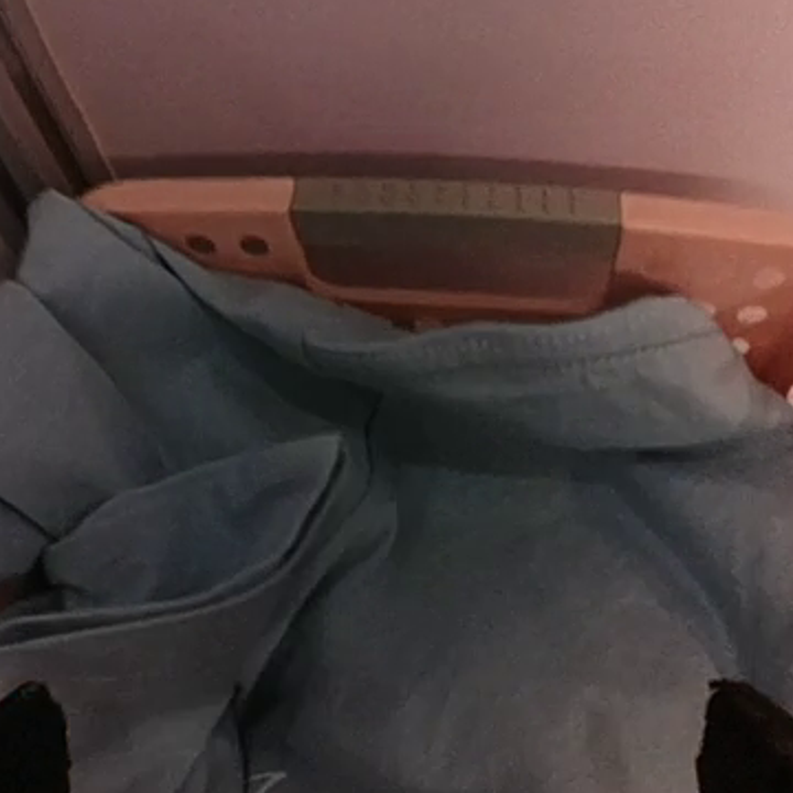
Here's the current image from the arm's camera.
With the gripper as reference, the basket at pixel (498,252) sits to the right.
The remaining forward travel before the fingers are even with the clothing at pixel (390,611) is 8.0 centimetres.
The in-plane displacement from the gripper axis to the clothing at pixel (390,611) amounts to 0.2 centimetres right and 5.6 centimetres down.
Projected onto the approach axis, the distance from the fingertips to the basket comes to 10.7 centimetres.
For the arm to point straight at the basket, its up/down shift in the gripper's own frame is 3.3 centimetres up.
